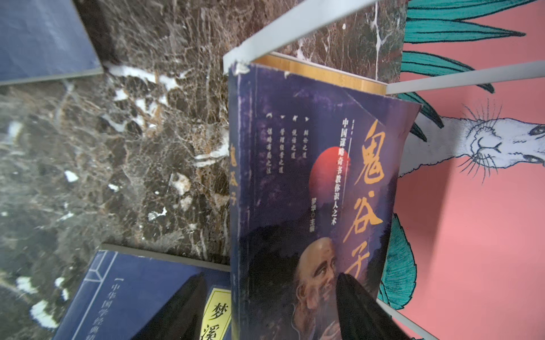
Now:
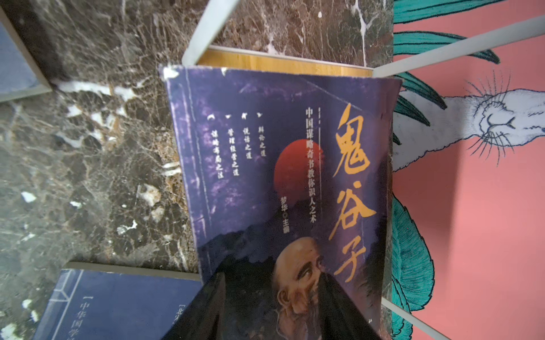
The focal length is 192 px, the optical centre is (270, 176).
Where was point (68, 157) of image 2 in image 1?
[111, 141]
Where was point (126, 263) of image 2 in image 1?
[153, 249]
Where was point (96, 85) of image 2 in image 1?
[144, 71]
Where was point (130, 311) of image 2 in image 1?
[155, 295]
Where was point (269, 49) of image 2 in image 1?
[298, 54]
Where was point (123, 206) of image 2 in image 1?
[156, 192]
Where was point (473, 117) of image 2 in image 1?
[465, 138]
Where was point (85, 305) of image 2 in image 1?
[116, 287]
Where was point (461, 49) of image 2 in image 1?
[468, 79]
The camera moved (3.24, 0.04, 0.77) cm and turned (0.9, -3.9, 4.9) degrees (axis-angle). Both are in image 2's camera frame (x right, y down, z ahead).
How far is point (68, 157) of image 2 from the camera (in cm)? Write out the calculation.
In image 1: (111, 141)
Lens distortion: small
Corrected for the turn = (111, 141) rotated by (-0.9, 3.9, -4.9) degrees = (130, 158)
Shift in x = 130 - 68 = 62 px
Pixels from centre = 130 - 270 = -140 px
Depth = (focal length * move right - pixels from centre * move ahead) / shift = (192 * 3.24 - (-140) * 0.77) / 62 = (622.08 - (-107.8)) / 62 = 729.88 / 62 = 11.8 cm
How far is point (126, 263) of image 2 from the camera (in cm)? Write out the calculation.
In image 1: (153, 249)
Lens distortion: small
Corrected for the turn = (153, 249) rotated by (-0.9, 3.9, -4.9) degrees = (176, 259)
Shift in x = 176 - 126 = 50 px
Pixels from centre = 176 - 270 = -94 px
Depth = (focal length * move right - pixels from centre * move ahead) / shift = (192 * 3.24 - (-94) * 0.77) / 50 = (622.08 - (-72.38)) / 50 = 694.46 / 50 = 13.9 cm
